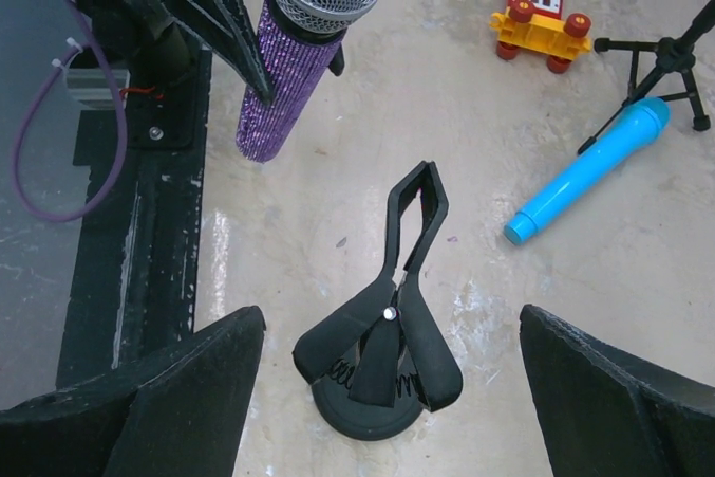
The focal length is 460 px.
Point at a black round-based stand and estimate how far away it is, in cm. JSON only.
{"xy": [364, 422], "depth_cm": 39.9}
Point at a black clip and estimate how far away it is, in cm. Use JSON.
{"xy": [380, 327], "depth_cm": 14.1}
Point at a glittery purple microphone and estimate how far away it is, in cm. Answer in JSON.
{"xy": [302, 25], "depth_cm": 20.5}
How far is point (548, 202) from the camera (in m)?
0.461
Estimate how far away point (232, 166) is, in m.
0.482
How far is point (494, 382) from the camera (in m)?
0.433
